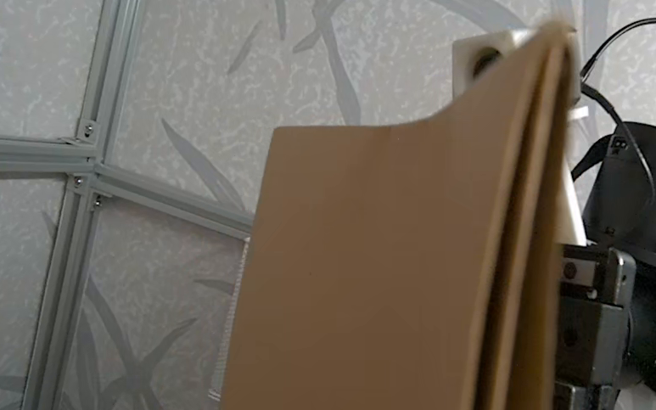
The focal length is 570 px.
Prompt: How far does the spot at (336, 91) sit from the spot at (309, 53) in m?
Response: 0.056 meters

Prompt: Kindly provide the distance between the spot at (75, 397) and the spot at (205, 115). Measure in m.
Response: 0.419 meters

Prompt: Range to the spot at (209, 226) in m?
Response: 0.765 meters

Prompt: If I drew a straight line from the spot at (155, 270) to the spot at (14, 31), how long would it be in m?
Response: 0.304 meters

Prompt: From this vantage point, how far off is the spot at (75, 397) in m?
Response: 0.855 meters

